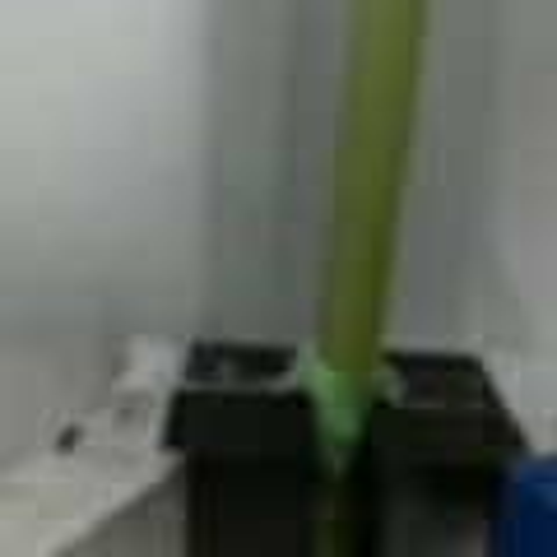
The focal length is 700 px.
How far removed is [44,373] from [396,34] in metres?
0.07

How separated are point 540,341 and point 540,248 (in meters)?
0.01

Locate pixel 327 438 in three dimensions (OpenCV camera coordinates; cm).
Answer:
(0.2, 1.3, 6.5)

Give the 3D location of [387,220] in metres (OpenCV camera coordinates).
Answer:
(0.007, -0.007, 0.060)

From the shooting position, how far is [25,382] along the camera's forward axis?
0.10 m

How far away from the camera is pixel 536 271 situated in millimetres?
109

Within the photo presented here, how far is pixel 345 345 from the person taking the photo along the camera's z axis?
0.06 metres

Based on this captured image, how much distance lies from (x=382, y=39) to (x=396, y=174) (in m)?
0.01

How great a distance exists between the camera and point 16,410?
0.342ft

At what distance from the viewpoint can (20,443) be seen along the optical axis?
0.344ft

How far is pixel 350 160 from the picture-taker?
59 millimetres

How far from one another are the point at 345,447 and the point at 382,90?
3.2 cm

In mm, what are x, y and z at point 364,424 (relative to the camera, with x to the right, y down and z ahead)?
(6, 11, 65)

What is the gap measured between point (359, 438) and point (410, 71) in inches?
1.28

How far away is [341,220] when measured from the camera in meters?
0.06

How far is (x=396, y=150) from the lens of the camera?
0.193 ft

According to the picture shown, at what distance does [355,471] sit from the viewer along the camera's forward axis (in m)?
0.07
